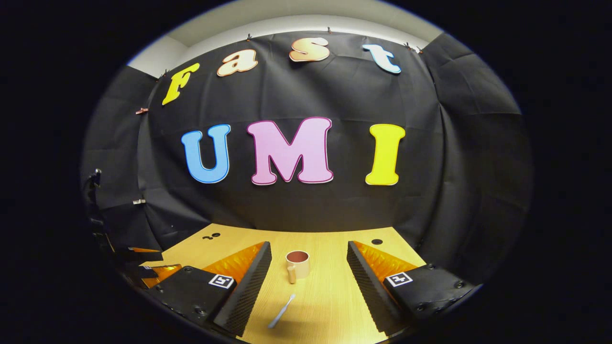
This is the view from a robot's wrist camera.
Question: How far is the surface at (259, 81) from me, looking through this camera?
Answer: Roughly 55.2 cm.

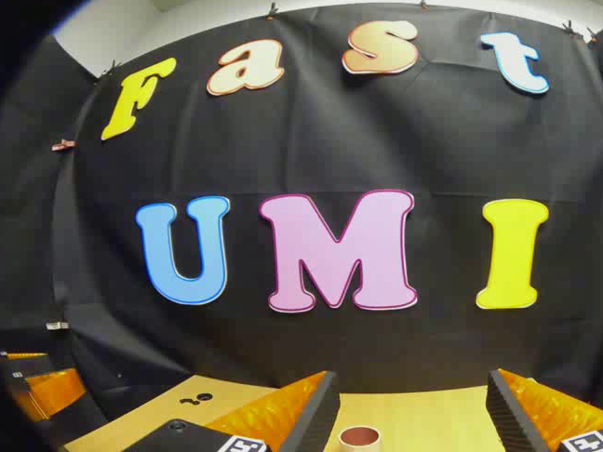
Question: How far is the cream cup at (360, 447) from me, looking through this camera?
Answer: Roughly 36.1 cm.

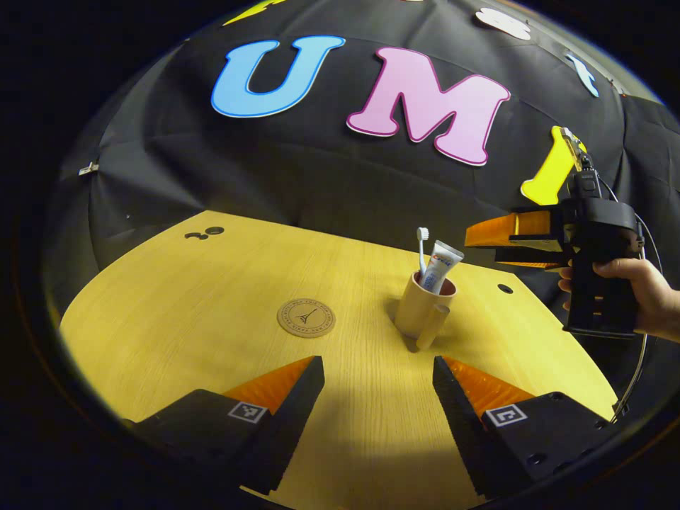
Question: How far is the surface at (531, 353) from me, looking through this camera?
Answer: Roughly 28.5 cm.

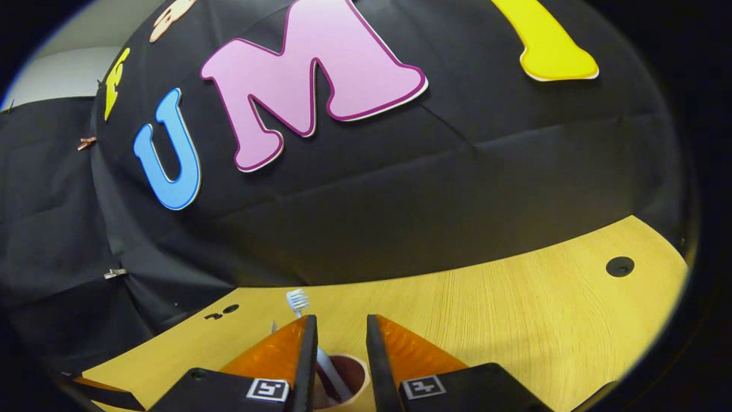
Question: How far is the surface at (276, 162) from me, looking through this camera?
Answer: Roughly 38.5 cm.

